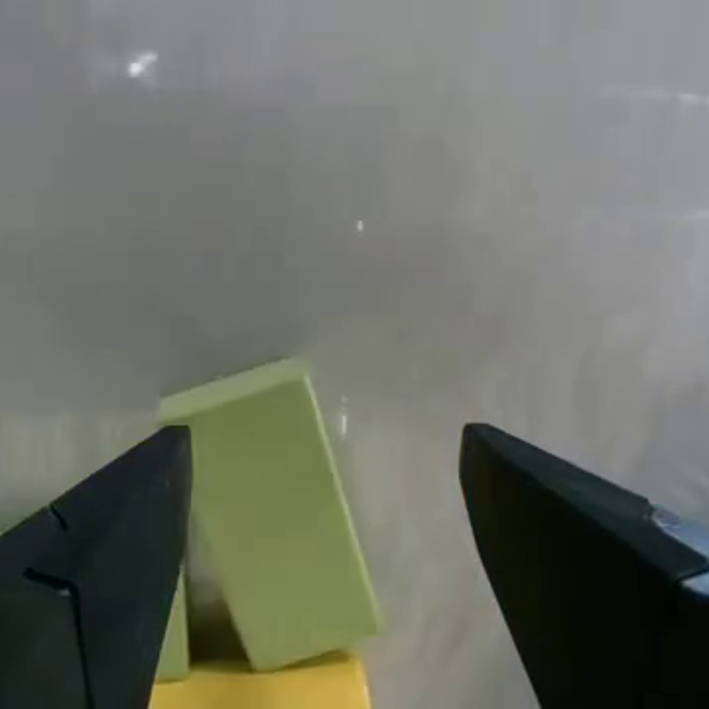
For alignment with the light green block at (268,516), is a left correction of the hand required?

yes

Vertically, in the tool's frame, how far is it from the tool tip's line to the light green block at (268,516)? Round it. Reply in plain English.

In the gripper frame, the vertical correction needed to align with the light green block at (268,516) is 1 inch down.

